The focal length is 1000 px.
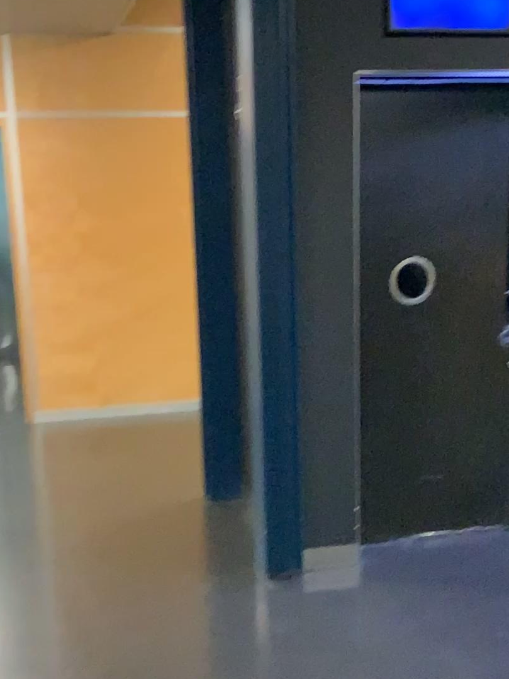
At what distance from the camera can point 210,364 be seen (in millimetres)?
3852

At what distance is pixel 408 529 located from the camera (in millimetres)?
4277

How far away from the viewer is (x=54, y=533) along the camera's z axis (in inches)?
178

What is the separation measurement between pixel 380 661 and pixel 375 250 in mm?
1673

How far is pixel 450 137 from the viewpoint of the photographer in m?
4.07

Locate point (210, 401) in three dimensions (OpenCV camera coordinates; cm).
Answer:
(-17, 24, 384)

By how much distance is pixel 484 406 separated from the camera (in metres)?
4.27

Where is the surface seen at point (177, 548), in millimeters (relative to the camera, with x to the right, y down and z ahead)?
(-339, 916, 4342)

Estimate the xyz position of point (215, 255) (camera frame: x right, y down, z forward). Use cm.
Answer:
(-15, -31, 382)

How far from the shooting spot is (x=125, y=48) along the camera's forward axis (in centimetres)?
514

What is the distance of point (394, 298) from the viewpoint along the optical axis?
4.10m

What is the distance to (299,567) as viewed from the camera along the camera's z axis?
3.87 m

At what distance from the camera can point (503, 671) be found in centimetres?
300

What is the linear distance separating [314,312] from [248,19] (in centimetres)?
106
